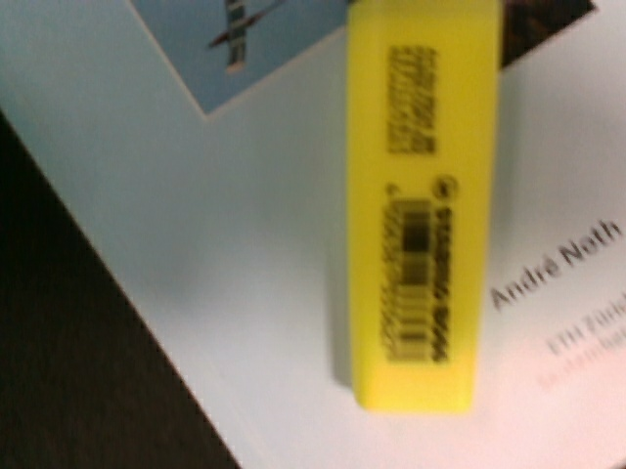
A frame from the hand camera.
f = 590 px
Now find how far the surface at x=533, y=388 is from the surface at x=551, y=162. I need it in millimeters. Answer in a sentence. It comes to 44 mm.
how far is it the surface at x=577, y=249 to the surface at x=219, y=395
I need it in millimeters. Tell me briefly. Looks like 76 mm.
Roughly how far is the surface at x=313, y=79 from the surface at x=301, y=109 in the actual scene (millimeters)? Tell me briefly. Close to 6 mm.
Find the depth of the surface at x=577, y=249. I need it in millimeters. Tell me briefly. Close to 116 mm.
